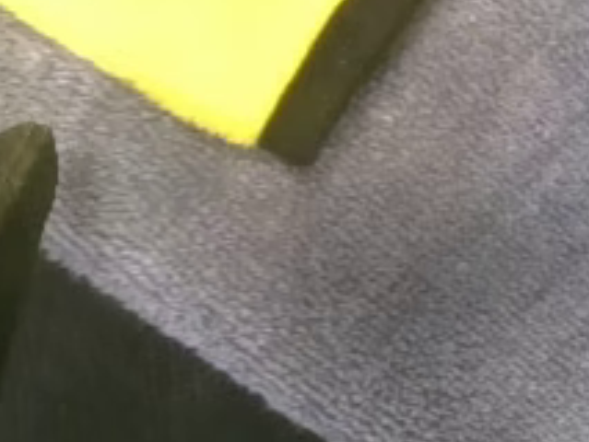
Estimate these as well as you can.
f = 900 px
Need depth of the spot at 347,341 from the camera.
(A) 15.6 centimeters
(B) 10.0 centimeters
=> (A)
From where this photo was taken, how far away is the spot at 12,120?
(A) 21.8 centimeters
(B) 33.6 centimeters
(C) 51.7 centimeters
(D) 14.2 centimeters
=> (D)
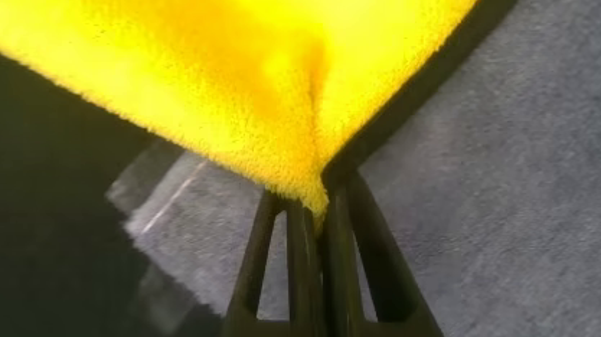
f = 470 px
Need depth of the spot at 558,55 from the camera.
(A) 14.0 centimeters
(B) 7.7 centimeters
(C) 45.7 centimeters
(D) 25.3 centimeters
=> (A)
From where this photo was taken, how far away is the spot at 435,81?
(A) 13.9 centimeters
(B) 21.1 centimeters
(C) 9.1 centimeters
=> (A)
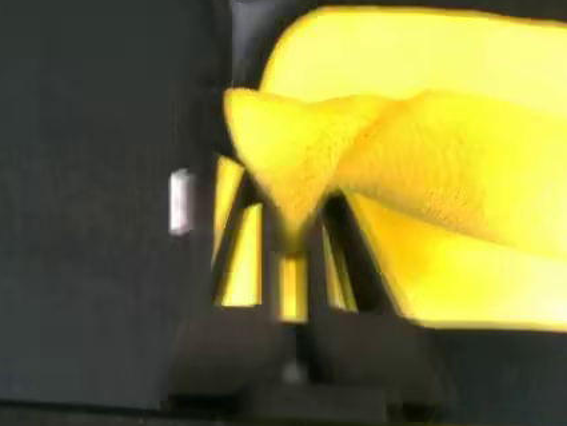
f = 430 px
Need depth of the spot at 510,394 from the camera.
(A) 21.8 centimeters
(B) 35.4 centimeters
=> (A)
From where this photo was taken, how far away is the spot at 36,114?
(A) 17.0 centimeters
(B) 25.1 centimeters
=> (A)
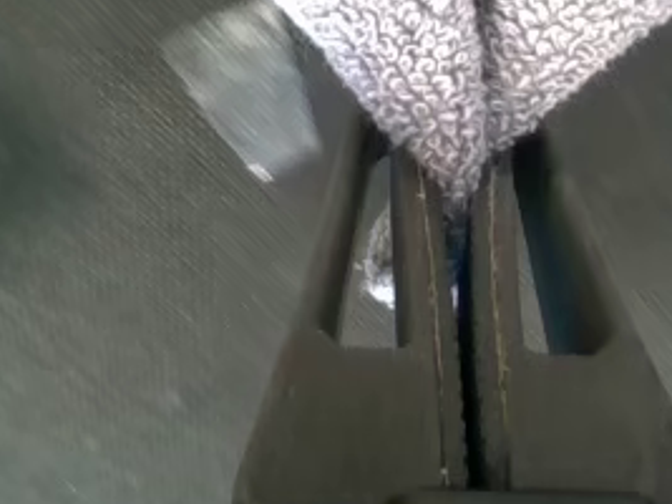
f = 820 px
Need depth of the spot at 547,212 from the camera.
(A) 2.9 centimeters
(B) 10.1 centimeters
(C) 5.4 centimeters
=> (B)
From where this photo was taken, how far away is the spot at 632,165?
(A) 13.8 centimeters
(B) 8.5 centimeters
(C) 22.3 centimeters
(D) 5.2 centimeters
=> (A)
